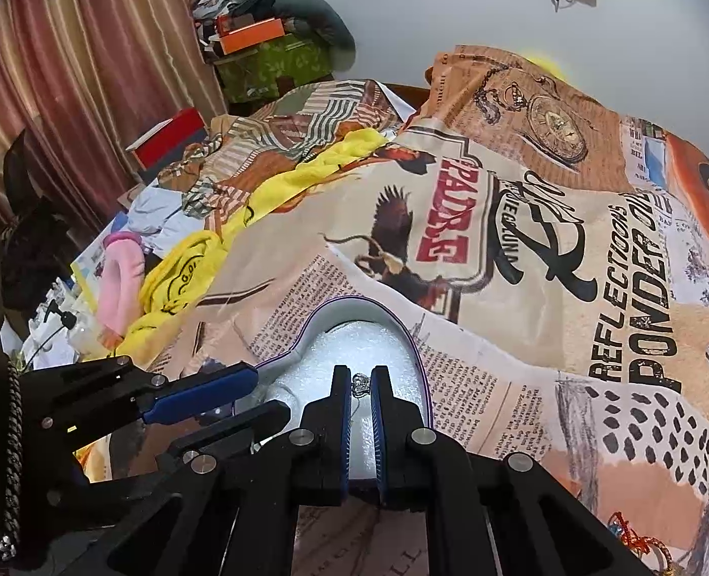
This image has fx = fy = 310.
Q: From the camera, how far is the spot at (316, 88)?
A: Approximately 89 centimeters.
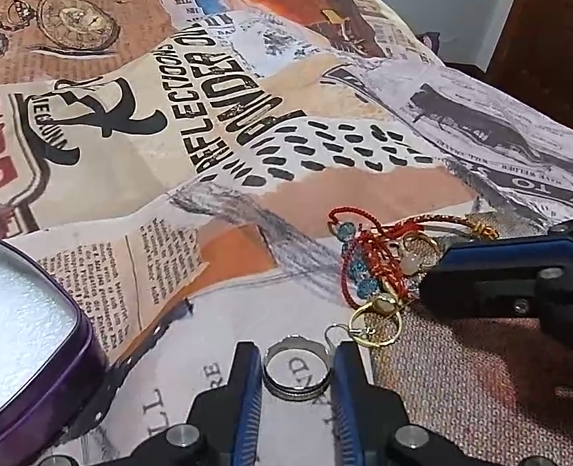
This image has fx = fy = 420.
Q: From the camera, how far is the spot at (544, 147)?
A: Approximately 33 centimeters.
